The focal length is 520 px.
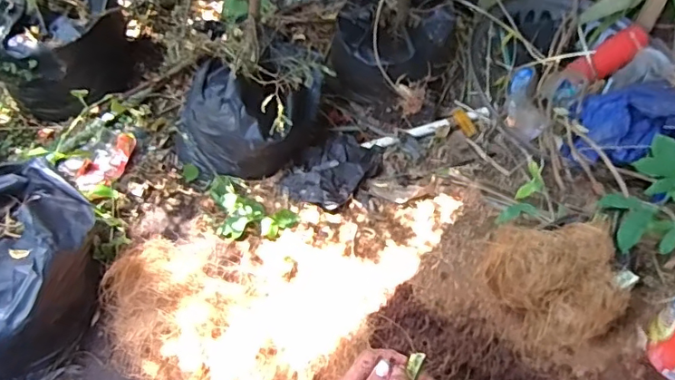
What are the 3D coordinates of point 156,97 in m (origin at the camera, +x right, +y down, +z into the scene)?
(-0.432, -0.218, 1.221)

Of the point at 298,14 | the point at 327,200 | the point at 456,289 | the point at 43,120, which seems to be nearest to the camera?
the point at 456,289

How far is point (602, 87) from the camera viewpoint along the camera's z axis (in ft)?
3.786

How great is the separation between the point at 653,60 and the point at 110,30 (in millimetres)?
1141

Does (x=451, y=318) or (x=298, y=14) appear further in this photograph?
(x=298, y=14)

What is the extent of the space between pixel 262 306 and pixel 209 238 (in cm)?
20.4

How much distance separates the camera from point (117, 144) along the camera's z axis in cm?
109.7

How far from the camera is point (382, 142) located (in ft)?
3.761

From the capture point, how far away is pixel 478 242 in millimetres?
995

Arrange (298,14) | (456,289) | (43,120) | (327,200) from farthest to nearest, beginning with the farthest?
(298,14) → (43,120) → (327,200) → (456,289)

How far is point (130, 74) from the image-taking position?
1274mm

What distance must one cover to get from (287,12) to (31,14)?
2.057 ft

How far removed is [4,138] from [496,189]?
105.0cm

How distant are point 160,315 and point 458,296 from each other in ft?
1.657

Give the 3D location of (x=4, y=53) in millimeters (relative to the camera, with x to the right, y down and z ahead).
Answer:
(-676, -276, 1016)

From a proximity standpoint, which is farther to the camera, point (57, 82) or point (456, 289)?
point (57, 82)

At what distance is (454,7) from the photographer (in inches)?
45.85

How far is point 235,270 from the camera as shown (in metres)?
0.936

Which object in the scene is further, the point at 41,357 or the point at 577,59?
the point at 577,59

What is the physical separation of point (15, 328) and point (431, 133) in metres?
0.875

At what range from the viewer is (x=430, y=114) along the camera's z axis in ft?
3.845

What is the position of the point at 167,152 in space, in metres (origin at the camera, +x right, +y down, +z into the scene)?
(-0.370, -0.080, 1.105)

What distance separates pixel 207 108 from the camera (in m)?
0.999
